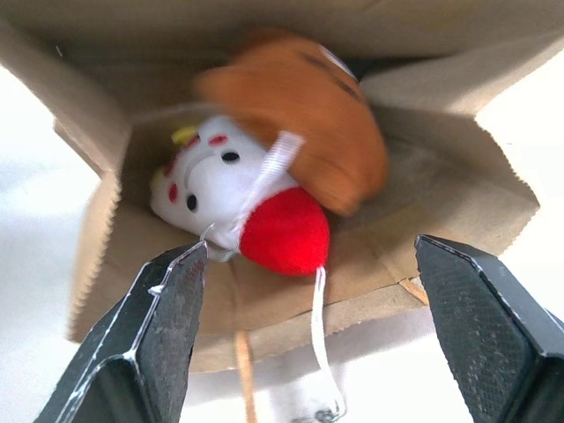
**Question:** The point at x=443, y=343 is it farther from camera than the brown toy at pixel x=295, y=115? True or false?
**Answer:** False

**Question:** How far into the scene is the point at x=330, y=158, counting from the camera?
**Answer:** 14.3 cm

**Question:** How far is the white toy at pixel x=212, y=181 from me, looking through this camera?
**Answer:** 15.4 cm

